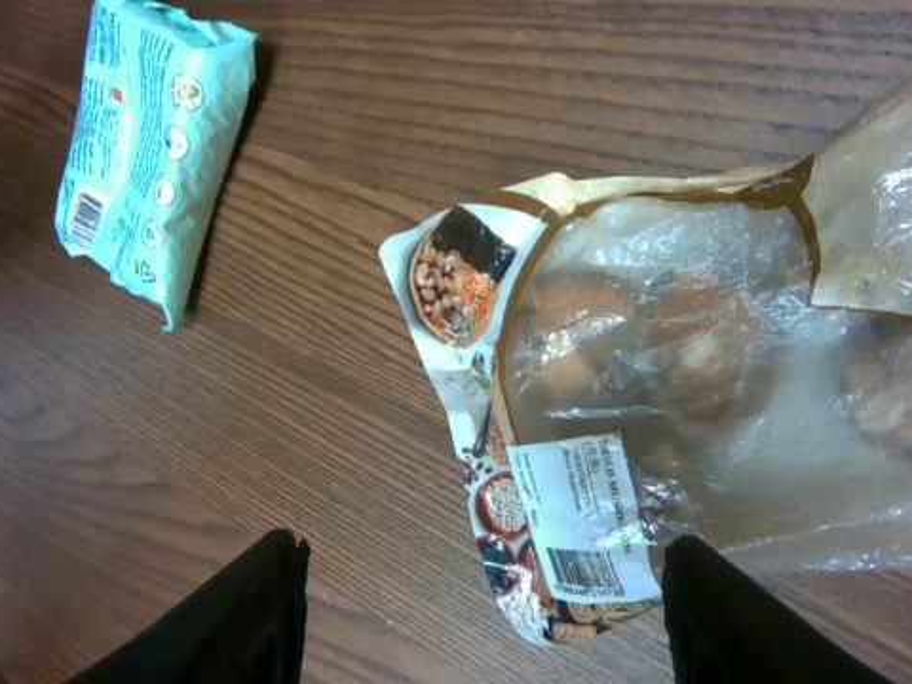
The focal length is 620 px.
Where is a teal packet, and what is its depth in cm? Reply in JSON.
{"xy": [170, 65], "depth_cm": 22.0}
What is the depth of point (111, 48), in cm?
23.5
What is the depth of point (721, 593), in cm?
7.3
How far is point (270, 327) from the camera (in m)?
0.26
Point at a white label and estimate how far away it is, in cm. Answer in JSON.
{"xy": [570, 474], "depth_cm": 17.1}
